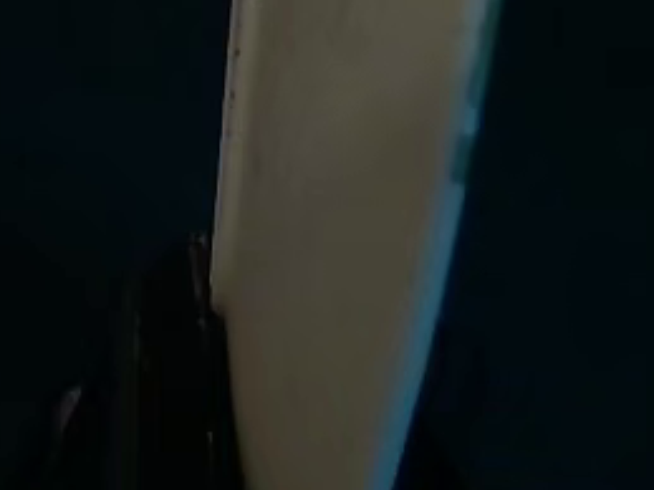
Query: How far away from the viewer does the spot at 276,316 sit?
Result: 7 centimetres.
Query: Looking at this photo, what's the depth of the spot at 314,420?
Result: 7 centimetres.
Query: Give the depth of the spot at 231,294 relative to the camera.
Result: 8 centimetres.
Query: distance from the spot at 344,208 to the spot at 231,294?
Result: 2 centimetres.
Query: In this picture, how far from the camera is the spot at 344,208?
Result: 6 centimetres.
